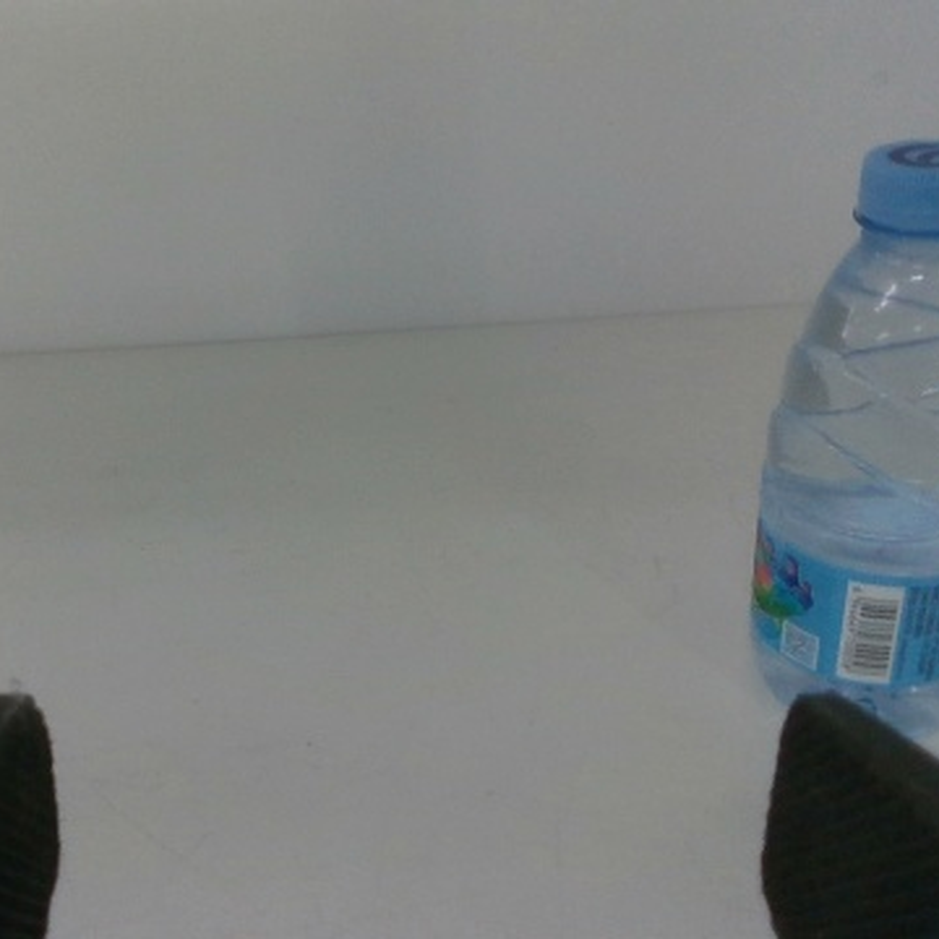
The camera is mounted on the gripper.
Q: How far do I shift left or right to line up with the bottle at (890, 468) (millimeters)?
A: Looks like 130 mm right.
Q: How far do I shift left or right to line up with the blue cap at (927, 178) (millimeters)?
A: Looks like 126 mm right.
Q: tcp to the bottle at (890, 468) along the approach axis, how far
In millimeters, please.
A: 181 mm or so.
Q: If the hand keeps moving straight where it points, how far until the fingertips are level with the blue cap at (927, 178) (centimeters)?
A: 17.9 cm.
